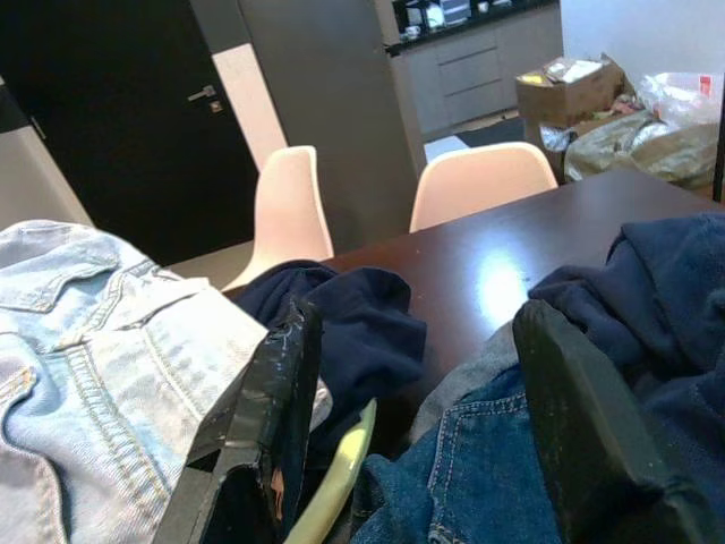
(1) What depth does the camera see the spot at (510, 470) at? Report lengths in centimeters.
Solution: 20.5 cm
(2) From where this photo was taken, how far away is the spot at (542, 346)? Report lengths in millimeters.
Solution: 91 mm
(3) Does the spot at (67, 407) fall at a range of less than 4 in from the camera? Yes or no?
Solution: No
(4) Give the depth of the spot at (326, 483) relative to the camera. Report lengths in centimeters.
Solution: 20.8 cm
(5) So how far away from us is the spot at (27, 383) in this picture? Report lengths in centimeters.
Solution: 19.7 cm
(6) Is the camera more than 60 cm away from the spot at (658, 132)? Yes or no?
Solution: Yes
